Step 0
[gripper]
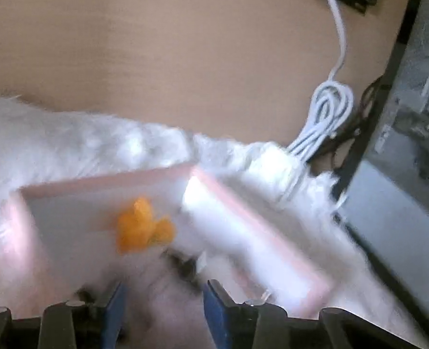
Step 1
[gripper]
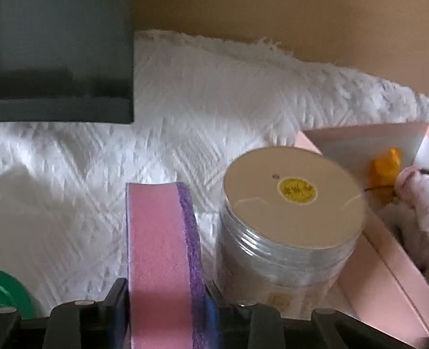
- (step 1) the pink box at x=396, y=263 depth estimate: 19.7 centimeters
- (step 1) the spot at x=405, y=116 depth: 37.2 centimeters
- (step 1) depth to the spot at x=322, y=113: 33.1 centimeters
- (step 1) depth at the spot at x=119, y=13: 19.5 centimeters
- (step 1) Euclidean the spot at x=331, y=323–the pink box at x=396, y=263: 13.9 centimeters
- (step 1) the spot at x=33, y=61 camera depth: 20.2 centimeters
